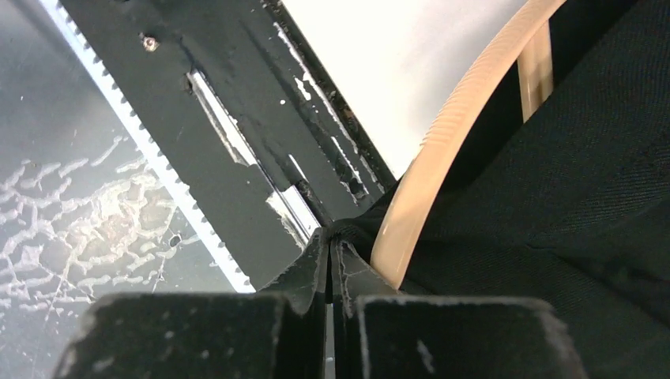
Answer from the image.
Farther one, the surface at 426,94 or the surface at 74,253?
the surface at 74,253
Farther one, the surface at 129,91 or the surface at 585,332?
the surface at 129,91
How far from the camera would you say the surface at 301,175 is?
22.6 cm
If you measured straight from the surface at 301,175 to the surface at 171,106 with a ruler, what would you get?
9.9 cm
